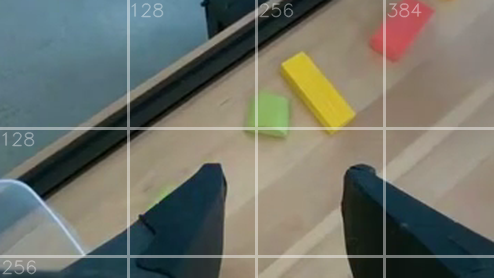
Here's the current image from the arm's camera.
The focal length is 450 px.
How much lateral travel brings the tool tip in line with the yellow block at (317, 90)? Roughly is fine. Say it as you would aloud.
Five centimetres to the right

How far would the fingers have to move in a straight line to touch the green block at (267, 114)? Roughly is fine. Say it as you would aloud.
Twenty-five centimetres

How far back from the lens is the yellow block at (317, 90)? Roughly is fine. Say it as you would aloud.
Thirty-seven centimetres

